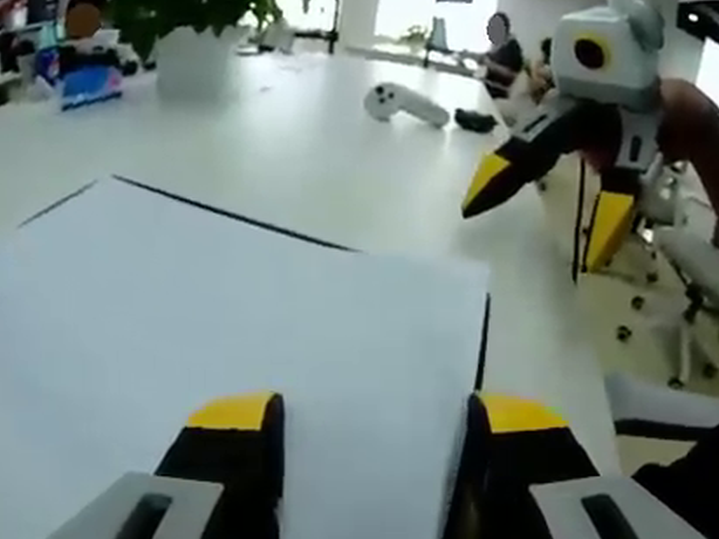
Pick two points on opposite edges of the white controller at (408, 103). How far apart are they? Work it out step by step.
True size ≈ 11.2 cm
Opposite edges: (365, 98), (440, 107)
Apparent size = √((440 - 365)² + (107 - 98)²) = 76 px
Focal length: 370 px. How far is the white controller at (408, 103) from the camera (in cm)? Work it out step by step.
Distance from the camera = focal length · true size / apparent size = 370 · 11.2 / 76 = 54.5 cm
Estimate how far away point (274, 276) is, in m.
0.185
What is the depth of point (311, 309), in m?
0.169
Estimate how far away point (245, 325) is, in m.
0.154
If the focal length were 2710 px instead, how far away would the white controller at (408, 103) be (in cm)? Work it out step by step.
Distance from the camera = focal length · true size / apparent size = 2710 · 11.2 / 76 = 399.4 cm
